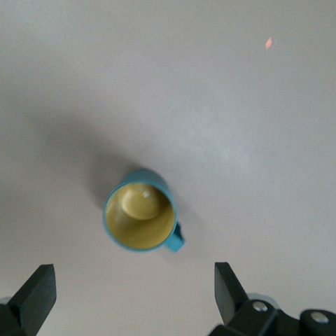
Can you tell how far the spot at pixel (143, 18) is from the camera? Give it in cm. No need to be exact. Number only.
34
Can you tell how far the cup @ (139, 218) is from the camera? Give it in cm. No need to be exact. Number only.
36
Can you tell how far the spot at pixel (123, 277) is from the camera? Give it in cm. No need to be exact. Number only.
40
